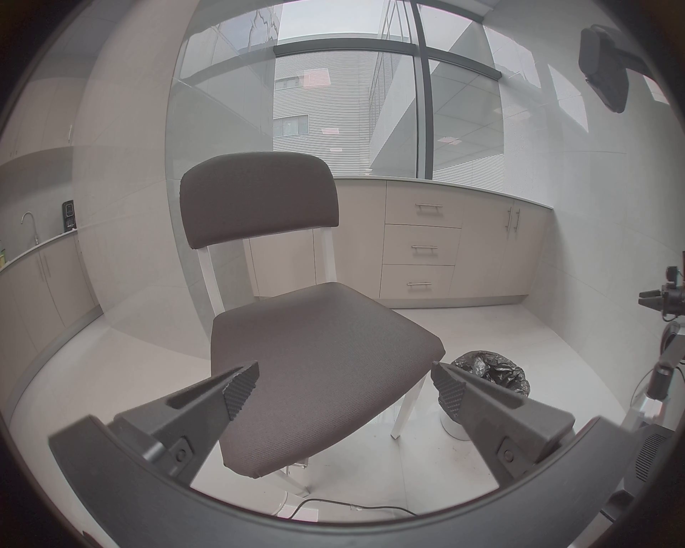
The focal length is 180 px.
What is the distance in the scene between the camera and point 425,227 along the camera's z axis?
92.3 cm

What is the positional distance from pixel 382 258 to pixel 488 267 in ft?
2.35

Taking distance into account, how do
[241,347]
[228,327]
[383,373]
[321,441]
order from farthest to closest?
[228,327] > [241,347] > [383,373] > [321,441]

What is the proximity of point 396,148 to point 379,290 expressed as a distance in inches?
44.78

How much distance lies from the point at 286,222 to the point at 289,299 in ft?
0.62

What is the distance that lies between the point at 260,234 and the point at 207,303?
514 mm

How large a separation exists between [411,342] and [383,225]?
0.75 m

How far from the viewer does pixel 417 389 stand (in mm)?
358

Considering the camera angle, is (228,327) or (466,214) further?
(466,214)

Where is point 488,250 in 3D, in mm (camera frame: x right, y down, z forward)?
(908, -146, 951)

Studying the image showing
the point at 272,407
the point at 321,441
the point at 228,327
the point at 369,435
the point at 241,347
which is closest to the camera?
the point at 321,441

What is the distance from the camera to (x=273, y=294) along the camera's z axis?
3.672ft

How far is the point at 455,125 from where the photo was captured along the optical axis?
104.3 centimetres

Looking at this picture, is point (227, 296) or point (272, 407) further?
point (227, 296)

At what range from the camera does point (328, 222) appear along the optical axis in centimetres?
50.2

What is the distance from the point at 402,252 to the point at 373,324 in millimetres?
727

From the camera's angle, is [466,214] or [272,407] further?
[466,214]

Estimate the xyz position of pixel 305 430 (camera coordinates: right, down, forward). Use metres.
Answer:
(-0.041, 0.172, 0.163)

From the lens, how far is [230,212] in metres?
0.35

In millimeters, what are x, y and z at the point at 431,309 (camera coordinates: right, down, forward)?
(609, 244, 1178)

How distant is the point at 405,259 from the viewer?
1.00 m

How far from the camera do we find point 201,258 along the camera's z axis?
36.1cm

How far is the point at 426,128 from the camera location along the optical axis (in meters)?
1.06
